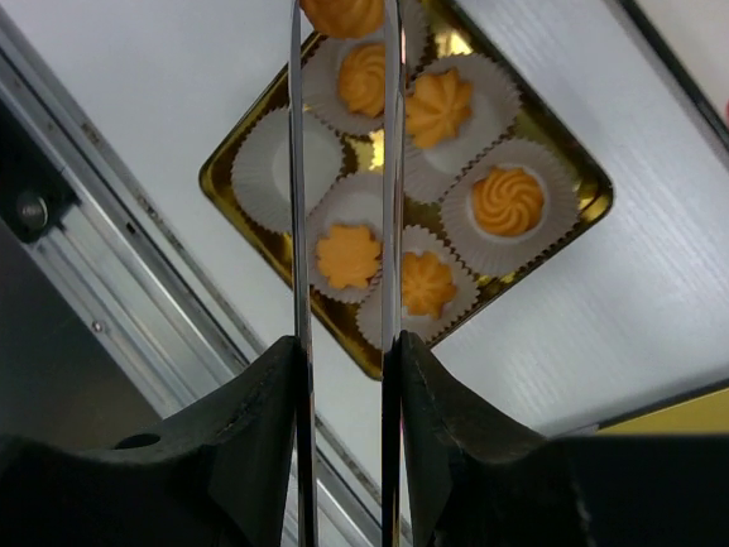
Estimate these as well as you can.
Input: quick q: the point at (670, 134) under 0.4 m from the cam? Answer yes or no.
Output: Yes.
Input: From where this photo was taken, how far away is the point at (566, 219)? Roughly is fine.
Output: Approx. 0.27 m.
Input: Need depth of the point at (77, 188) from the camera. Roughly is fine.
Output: Approx. 0.39 m.
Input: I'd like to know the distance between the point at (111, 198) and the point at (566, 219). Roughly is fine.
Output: Approx. 0.33 m.
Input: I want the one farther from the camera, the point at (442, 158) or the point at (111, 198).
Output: The point at (111, 198).
